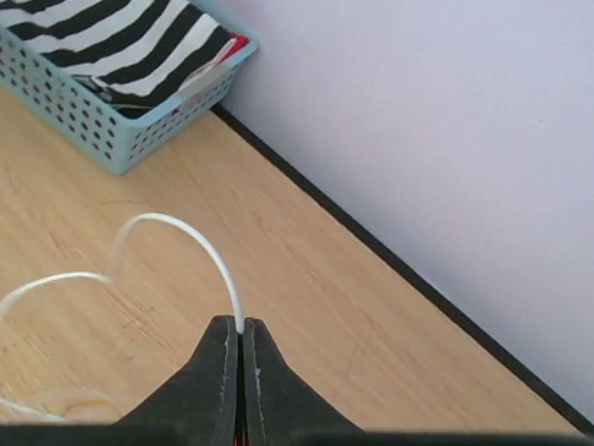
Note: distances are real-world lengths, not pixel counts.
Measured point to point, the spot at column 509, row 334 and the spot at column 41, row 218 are 19.2 inches apart.
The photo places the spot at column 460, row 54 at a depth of 19.7 inches.
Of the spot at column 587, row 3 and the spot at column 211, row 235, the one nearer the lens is the spot at column 587, row 3.
